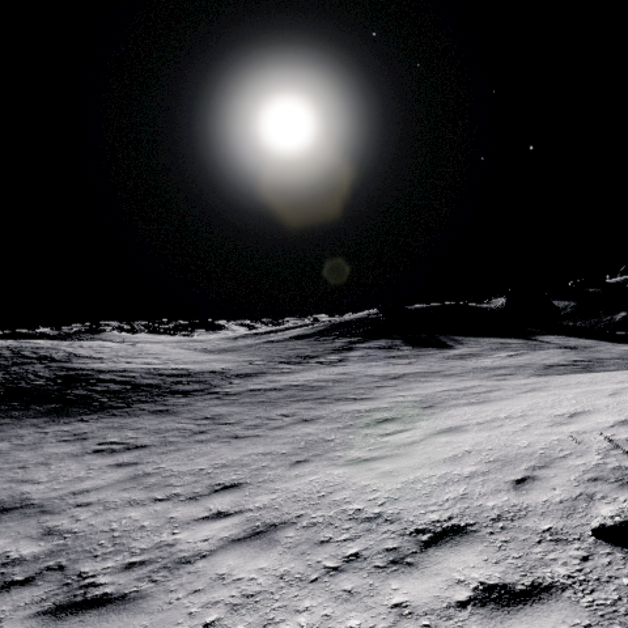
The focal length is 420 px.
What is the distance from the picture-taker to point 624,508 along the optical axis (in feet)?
10.9

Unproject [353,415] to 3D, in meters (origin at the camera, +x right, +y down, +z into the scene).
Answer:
(1.06, 2.63, 10.63)

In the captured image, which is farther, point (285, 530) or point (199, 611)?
point (285, 530)

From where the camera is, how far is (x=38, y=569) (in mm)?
5288

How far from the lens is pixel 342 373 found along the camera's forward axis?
700 inches

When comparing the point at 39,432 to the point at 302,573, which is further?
the point at 39,432

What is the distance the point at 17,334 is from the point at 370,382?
40.1 meters

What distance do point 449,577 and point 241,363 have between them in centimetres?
1962

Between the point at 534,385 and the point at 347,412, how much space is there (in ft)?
17.0

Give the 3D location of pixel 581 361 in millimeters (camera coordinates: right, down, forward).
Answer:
(9689, 1787, 14316)

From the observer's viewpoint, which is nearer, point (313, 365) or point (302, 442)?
point (302, 442)

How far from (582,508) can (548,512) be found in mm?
300

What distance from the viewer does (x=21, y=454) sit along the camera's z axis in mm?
10415

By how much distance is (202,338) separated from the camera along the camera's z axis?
172ft

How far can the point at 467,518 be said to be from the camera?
4.07m

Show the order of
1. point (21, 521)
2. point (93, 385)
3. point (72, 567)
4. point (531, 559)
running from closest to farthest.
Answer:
point (531, 559), point (72, 567), point (21, 521), point (93, 385)

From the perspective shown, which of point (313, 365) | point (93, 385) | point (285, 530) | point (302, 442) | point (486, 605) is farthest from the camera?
point (313, 365)

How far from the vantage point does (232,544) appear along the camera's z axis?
4.87m

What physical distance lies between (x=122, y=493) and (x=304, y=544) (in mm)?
4367

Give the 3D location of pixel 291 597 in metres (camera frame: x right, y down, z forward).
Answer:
(-0.17, 2.35, 3.50)

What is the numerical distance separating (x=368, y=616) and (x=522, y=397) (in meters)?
7.44

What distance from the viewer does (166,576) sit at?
4.46 metres

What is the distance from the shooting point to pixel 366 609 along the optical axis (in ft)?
10.1
